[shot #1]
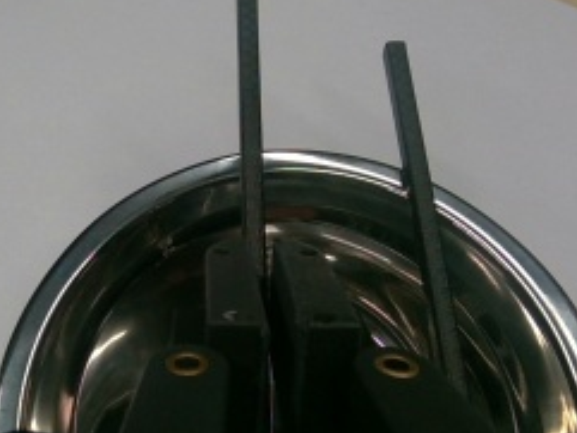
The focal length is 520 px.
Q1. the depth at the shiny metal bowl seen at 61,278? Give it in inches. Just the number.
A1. 5.1

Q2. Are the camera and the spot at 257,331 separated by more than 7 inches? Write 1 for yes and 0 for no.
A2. 0

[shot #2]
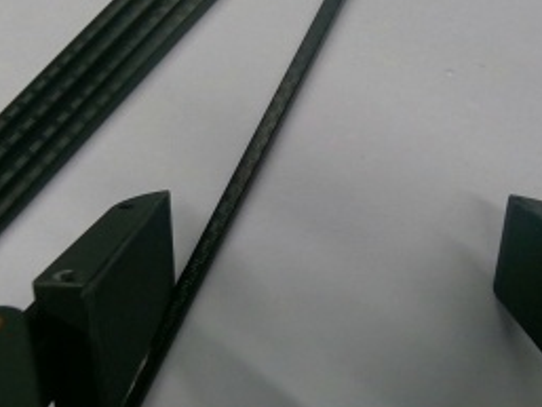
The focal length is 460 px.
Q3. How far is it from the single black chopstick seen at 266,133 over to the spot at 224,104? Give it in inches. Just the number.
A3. 0.6

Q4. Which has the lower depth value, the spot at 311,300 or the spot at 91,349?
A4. spot at 91,349

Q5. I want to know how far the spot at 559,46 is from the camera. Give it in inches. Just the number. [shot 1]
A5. 10.2

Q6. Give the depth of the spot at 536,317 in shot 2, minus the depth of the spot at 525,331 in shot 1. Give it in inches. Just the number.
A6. -2.2

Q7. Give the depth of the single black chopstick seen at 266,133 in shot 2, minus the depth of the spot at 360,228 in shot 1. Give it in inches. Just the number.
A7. -1.2

